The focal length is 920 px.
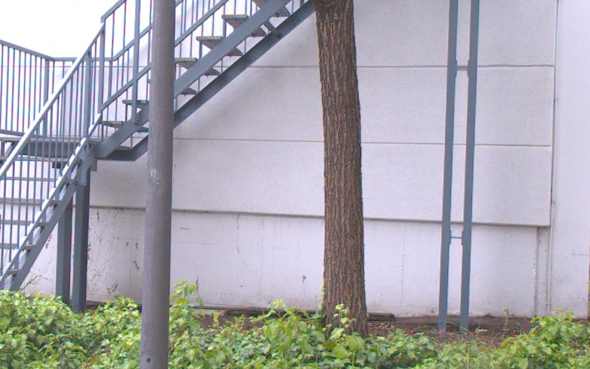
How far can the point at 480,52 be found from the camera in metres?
8.77

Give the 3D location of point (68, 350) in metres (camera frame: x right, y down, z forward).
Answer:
(-1.33, 0.93, 5.30)

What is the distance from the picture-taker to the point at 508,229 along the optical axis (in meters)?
9.47

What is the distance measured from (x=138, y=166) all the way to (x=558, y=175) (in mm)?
4432

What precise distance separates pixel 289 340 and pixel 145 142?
18.7ft

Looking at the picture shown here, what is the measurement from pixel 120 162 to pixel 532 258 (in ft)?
14.5

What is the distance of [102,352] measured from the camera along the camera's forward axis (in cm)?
632

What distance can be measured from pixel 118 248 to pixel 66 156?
5.14 ft

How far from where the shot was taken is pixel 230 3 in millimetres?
8817

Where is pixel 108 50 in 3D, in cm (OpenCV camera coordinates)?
(-208, -143, 1016)

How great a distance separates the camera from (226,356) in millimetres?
4909

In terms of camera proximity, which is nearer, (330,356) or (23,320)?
(330,356)

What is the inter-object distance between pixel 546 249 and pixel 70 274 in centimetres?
488

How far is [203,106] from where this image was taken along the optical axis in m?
9.85

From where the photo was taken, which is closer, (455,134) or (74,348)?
(74,348)

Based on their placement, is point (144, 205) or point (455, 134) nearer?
point (455, 134)

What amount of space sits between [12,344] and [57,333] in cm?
114

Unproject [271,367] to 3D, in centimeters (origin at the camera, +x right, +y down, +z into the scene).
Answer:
(-14, 100, 530)

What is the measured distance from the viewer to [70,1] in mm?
10427

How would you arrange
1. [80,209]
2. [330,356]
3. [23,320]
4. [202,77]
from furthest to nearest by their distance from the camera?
1. [80,209]
2. [202,77]
3. [23,320]
4. [330,356]

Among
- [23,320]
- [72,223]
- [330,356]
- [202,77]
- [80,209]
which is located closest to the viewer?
[330,356]

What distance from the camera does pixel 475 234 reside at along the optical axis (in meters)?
8.77

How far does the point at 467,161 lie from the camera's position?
374 inches
